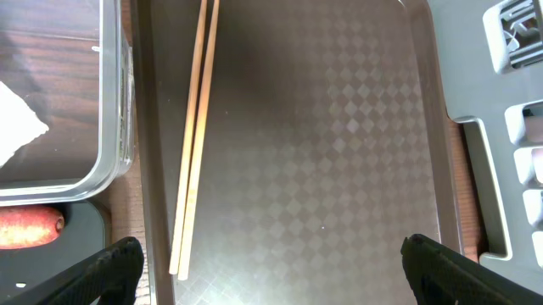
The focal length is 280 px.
From the hand's current position, the white tissue is to the left.
